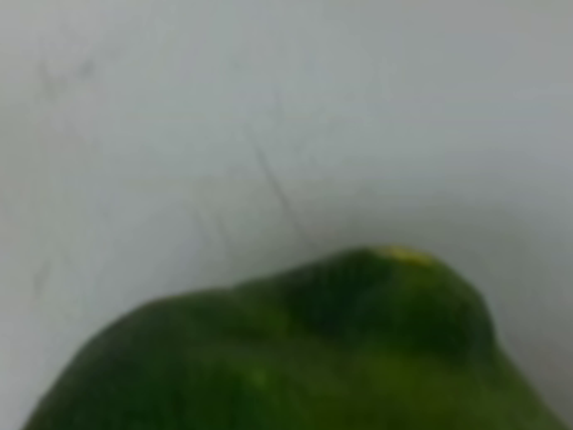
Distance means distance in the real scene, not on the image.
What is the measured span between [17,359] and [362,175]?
4.7 centimetres

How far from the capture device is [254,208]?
4.69 inches

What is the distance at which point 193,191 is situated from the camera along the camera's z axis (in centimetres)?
11.9

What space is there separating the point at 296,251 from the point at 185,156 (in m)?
0.02

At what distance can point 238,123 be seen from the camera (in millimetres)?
120

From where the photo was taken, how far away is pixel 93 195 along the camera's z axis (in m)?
0.12

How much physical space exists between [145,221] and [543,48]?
5.0cm

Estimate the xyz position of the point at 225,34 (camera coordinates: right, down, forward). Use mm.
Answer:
(-7, -21, 120)

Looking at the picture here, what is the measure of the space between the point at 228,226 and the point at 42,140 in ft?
0.08

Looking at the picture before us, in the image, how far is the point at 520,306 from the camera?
11.7 centimetres

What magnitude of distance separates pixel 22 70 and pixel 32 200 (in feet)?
0.05

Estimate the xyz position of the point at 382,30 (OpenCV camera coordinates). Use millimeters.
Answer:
(11, -21, 119)

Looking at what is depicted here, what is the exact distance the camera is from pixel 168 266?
0.12 metres

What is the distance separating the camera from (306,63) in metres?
0.12

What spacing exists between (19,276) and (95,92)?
2.4cm

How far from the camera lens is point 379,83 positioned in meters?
0.12

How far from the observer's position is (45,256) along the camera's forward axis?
4.74 inches

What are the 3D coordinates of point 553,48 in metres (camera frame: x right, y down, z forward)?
(0.030, -0.019, 0.118)
